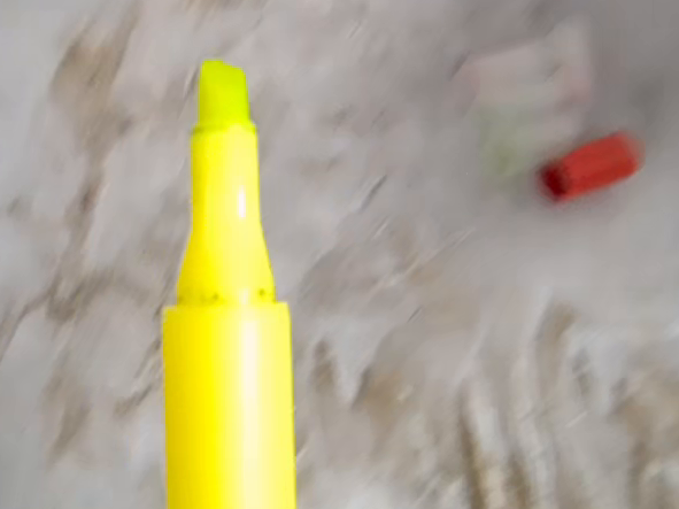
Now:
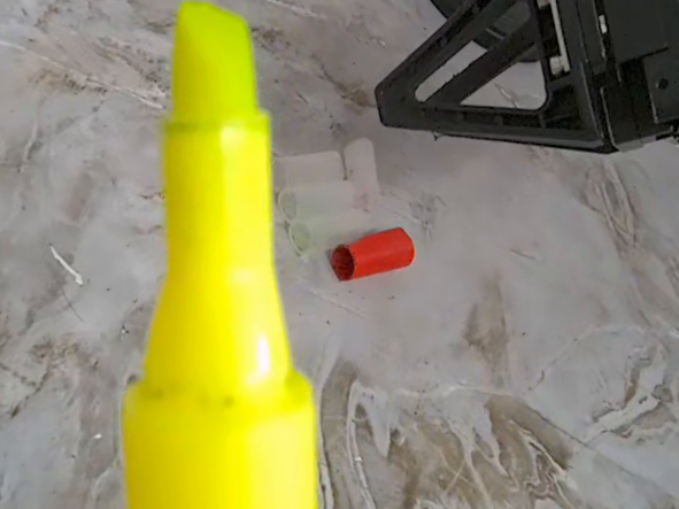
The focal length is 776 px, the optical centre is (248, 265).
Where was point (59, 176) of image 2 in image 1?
hidden
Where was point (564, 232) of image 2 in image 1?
out of view
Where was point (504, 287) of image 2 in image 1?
out of view
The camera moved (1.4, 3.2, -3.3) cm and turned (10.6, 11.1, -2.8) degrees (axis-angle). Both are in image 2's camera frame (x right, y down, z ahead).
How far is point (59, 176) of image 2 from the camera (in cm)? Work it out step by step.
Match in image 1: hidden, so can't triangulate
Estimated depth ≈ 31.2 cm
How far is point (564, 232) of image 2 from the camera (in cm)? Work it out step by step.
Match in image 1: out of view, so can't triangulate
Estimated depth ≈ 44.8 cm
